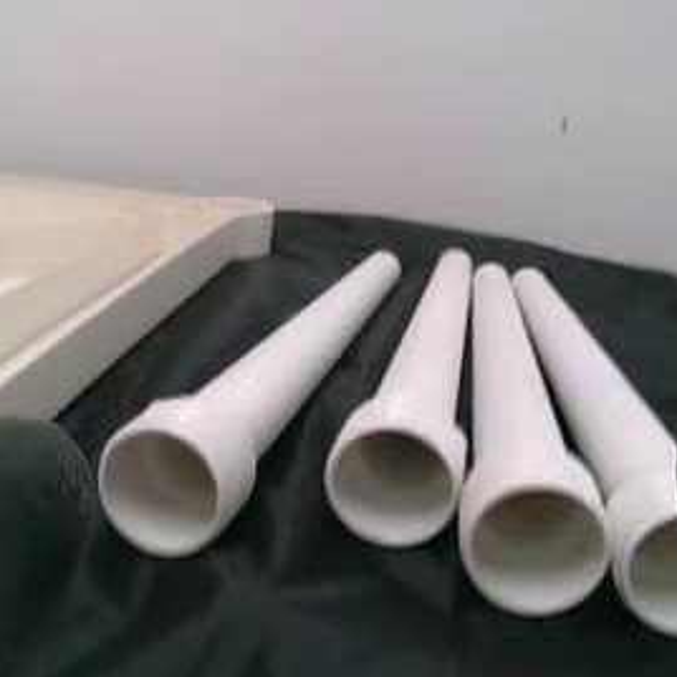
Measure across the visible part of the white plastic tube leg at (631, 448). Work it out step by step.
Real size: about 2.4 cm
Opposite edges: (593, 462), (669, 435)
Size in the image = sqrt((669 - 593)^2 + (462 - 435)^2) = 81 px
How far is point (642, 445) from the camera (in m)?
0.300
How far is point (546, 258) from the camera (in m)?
0.602
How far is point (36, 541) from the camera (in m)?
0.084
